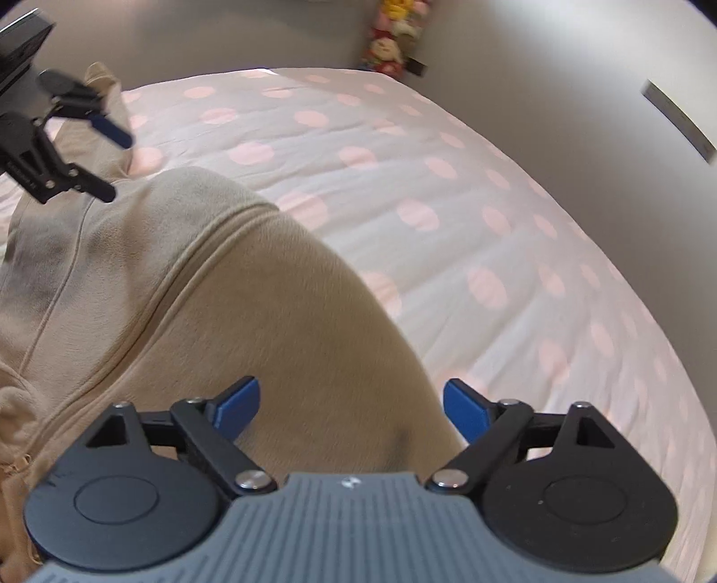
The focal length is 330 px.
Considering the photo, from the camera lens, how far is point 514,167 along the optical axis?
2.500 ft

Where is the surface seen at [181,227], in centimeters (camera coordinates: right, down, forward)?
(-11.8, -5.4, 20.8)

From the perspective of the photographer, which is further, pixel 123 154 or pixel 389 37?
pixel 389 37

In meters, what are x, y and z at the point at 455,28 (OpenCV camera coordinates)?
(0.566, -1.506, 1.298)

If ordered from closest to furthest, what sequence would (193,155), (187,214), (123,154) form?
1. (187,214)
2. (123,154)
3. (193,155)

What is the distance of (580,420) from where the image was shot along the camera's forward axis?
0.073 meters

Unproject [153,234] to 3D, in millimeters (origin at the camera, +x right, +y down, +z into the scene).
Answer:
(-150, -54, 220)

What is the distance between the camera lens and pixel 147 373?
200 millimetres

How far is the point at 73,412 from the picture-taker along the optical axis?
0.195 m

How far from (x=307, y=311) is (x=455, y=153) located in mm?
653

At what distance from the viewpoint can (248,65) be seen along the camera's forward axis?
1.302 metres

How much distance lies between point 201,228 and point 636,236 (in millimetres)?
1666

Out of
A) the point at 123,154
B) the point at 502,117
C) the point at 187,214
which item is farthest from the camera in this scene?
the point at 502,117

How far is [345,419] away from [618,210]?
1608 millimetres

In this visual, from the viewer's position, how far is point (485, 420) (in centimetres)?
9.4

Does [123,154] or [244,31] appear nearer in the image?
[123,154]

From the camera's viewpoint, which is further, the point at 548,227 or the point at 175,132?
the point at 548,227

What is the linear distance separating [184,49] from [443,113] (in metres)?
1.173

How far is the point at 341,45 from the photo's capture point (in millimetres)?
1500

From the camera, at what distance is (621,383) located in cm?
43.8

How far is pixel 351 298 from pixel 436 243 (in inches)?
12.34

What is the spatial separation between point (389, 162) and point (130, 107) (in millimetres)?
541

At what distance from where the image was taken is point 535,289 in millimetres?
490
